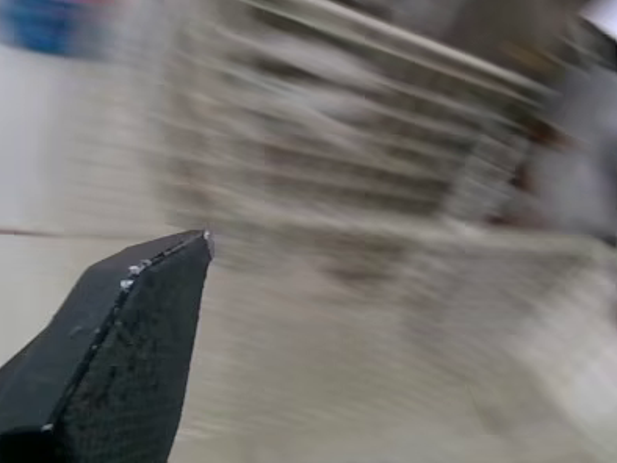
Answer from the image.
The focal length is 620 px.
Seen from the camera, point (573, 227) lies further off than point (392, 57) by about 2.0 inches.
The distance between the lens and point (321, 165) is 10.7 inches.
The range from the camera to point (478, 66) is 10.1 inches.
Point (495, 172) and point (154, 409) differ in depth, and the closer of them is point (154, 409).
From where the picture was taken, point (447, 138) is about 11.3 inches away.
